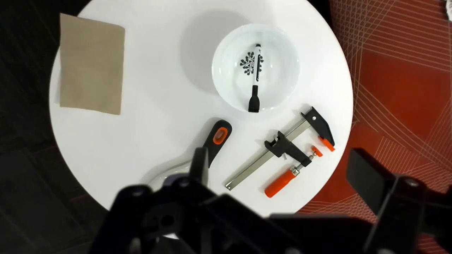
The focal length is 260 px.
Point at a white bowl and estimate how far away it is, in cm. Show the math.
Location: (283, 77)
Edges: (212, 63), (299, 72)
Size in the image = sqrt((299 - 212)^2 + (72 - 63)^2) = 87 px
True size: about 14.9 cm
Depth = focal length * true size / size in the image = 260 * 14.9 / 87 = 44.5 cm
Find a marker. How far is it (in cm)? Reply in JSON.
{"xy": [256, 70], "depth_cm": 47.7}
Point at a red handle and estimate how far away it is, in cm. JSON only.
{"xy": [281, 183], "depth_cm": 58.0}
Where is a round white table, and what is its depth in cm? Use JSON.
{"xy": [159, 106], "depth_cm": 50.0}
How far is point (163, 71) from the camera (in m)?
0.474
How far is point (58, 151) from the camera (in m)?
1.241
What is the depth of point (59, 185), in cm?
131.2
